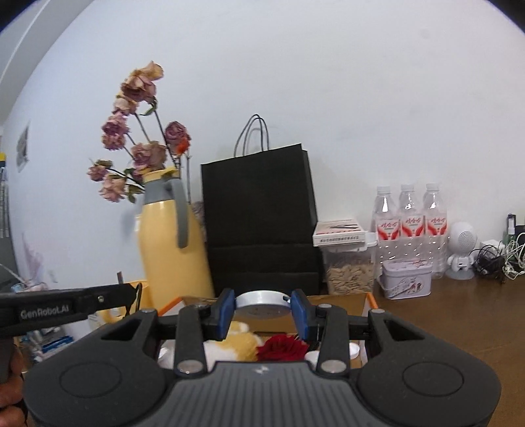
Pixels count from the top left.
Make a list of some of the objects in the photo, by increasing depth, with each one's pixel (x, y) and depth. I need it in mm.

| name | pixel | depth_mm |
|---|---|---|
| red fabric rose | [280, 347] | 231 |
| yellow plush toy | [240, 344] | 258 |
| dried pink flower | [138, 87] | 340 |
| cardboard box | [357, 304] | 344 |
| dried pink flower | [115, 124] | 430 |
| yellow thermos jug | [174, 256] | 440 |
| clear plastic water bottle | [435, 211] | 454 |
| dried pink flower | [122, 104] | 454 |
| dried pink flower | [177, 135] | 461 |
| clear plastic food container | [349, 267] | 462 |
| clear plastic water bottle | [412, 231] | 475 |
| dried pink flower | [152, 155] | 478 |
| clear plastic water bottle | [385, 220] | 496 |
| dried pink flower | [113, 189] | 499 |
| black paper bag | [265, 197] | 513 |
| dried pink flower | [116, 142] | 526 |
| dried pink flower | [96, 172] | 573 |

